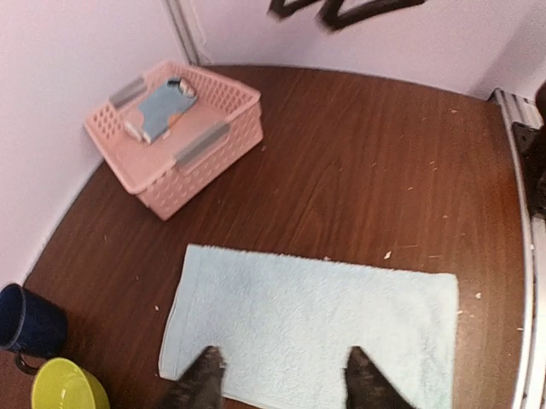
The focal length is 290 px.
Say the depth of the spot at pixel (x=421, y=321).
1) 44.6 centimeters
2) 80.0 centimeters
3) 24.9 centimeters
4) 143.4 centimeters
3
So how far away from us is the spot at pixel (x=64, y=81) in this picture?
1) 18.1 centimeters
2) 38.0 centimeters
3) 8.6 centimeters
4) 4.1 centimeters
2
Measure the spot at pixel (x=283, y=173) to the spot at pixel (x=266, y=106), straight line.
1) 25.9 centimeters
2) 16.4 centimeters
2
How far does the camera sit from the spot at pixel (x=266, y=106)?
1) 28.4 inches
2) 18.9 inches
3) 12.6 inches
2
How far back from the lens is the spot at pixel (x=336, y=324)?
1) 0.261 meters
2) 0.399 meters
1
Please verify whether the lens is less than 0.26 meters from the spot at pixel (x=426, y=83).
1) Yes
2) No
2
